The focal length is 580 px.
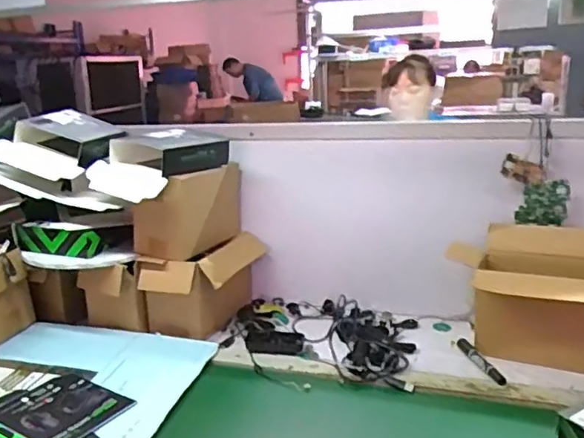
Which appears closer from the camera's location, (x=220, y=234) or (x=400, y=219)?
(x=220, y=234)

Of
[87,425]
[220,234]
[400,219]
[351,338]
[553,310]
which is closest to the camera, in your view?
[87,425]

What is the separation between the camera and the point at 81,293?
1.23 m

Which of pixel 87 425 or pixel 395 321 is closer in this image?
pixel 87 425

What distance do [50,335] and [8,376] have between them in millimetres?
147

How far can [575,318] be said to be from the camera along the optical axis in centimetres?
99.8

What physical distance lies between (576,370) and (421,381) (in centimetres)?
26.3

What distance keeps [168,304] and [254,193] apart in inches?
13.17

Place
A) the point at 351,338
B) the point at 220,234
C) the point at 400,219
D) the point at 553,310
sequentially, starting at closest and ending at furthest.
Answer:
the point at 553,310 → the point at 351,338 → the point at 220,234 → the point at 400,219

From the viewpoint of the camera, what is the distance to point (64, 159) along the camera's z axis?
1349 mm

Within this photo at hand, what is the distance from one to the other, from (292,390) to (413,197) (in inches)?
23.16

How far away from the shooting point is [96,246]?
1.15 meters

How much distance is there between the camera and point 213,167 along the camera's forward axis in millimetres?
1196

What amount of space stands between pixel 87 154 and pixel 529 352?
3.169ft

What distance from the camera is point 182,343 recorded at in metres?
1.15

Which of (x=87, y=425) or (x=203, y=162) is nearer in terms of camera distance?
(x=87, y=425)

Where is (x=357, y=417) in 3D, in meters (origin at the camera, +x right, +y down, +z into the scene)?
(0.101, 0.310, 0.914)

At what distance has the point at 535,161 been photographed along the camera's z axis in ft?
3.61

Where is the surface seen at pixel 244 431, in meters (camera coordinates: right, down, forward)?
(-0.072, 0.321, 0.873)

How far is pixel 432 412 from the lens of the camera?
3.049ft

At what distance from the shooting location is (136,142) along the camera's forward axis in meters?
1.19

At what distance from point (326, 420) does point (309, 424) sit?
3.0 cm

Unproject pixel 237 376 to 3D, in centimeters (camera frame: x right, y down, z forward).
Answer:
(-9.9, 28.3, 103.8)
